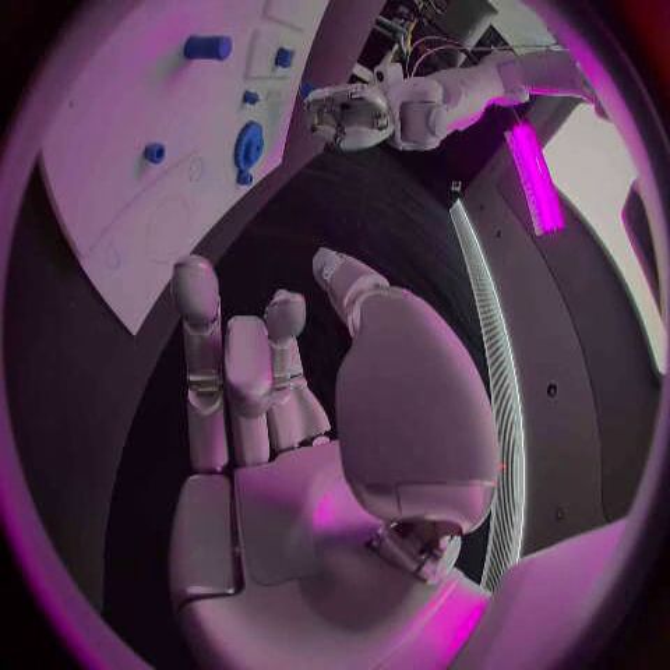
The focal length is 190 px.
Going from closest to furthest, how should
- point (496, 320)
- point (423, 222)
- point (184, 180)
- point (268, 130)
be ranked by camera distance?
point (184, 180) < point (268, 130) < point (496, 320) < point (423, 222)

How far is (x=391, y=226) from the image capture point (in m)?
1.350

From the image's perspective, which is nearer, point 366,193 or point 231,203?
point 231,203

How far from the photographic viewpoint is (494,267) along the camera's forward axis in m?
1.346

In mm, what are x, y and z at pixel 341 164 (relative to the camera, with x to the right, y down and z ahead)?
(108, -1266, 1464)

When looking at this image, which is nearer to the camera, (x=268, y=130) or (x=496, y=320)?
(x=268, y=130)

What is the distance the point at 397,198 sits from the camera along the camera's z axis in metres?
1.572

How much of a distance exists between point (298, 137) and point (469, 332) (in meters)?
1.582

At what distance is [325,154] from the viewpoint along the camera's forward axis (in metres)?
1.428

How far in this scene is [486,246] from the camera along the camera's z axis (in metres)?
1.476

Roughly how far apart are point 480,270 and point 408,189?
1063 millimetres

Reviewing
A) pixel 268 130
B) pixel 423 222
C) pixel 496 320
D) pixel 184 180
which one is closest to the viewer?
pixel 184 180

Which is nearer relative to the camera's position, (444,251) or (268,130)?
(268,130)

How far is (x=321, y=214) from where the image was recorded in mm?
1108

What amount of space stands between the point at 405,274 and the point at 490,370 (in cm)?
96.2

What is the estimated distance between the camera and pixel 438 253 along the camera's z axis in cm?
150.9

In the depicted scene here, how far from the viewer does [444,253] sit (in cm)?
155.8

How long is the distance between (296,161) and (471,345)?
5.020 ft

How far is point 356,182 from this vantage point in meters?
1.422

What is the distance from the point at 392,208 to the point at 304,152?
1.244 m

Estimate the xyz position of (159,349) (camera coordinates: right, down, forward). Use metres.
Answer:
(-0.257, 0.017, 0.217)

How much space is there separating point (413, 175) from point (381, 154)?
0.516m

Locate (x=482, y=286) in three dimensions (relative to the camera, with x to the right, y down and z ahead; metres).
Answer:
(1.480, -0.377, 1.450)
